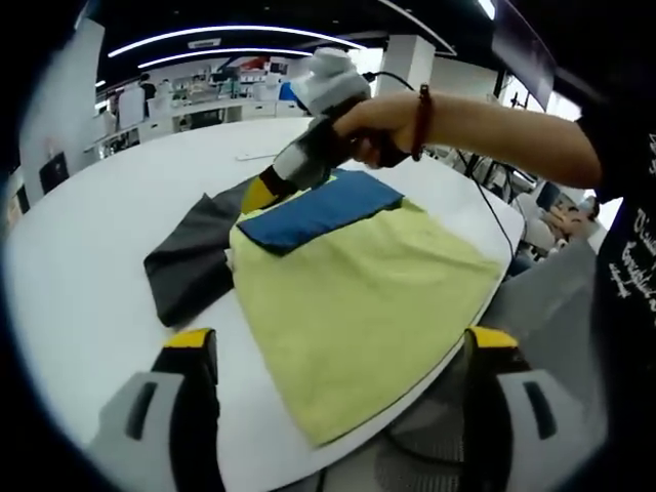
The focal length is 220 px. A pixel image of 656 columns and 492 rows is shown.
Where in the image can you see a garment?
(359, 308)

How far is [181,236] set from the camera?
24.9cm

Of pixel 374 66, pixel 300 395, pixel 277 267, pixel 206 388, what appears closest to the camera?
pixel 206 388

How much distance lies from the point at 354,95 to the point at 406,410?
0.298 metres

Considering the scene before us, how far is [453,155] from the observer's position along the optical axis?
2167mm

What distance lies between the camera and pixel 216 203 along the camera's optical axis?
0.322 meters

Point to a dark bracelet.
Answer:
[422, 122]

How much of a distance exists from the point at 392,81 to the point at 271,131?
4.321 m

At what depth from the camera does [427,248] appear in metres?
0.318

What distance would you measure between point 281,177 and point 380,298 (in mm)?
167

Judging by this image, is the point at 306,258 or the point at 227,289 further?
the point at 306,258

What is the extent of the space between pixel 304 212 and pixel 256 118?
2318mm

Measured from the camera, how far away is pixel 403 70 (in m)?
3.221

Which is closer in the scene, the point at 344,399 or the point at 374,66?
the point at 344,399

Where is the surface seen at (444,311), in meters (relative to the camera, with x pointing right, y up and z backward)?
(0.130, -0.084, -0.231)

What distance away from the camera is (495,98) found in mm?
577

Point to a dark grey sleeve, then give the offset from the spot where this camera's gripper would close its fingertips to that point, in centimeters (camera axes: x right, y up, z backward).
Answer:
(189, 261), offset (-18.0, 2.6, -9.5)

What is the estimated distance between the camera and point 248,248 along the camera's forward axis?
0.259 m

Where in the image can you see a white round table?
[82,278]

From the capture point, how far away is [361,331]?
0.201 metres

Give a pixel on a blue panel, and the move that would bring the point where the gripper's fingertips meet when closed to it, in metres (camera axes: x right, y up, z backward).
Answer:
(324,211), offset (-0.019, 0.099, -0.225)

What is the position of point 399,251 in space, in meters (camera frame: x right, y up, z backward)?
(0.089, -0.014, -0.303)
